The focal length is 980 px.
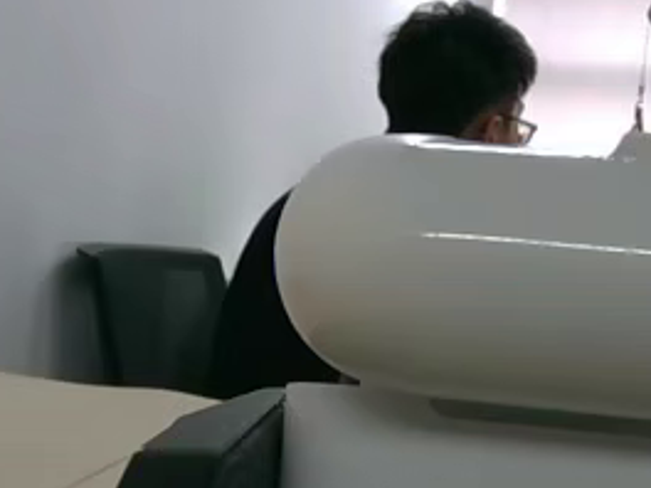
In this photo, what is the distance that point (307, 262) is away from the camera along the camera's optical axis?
82 millimetres

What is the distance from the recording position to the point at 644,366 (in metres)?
0.075

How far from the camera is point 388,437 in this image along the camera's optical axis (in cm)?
8.4

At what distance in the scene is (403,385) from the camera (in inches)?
3.29

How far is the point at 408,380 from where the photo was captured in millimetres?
82

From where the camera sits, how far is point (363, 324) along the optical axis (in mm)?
80

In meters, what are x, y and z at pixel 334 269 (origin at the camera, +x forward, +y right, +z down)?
(0.081, 0.001, 0.002)

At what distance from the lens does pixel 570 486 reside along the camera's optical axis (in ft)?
0.262

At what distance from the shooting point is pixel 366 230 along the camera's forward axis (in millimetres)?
80

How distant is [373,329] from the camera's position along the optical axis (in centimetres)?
8.0

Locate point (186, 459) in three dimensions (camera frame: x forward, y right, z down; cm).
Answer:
(7.8, -1.1, 1.7)

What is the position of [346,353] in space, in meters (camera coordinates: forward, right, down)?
(0.082, 0.002, 0.009)
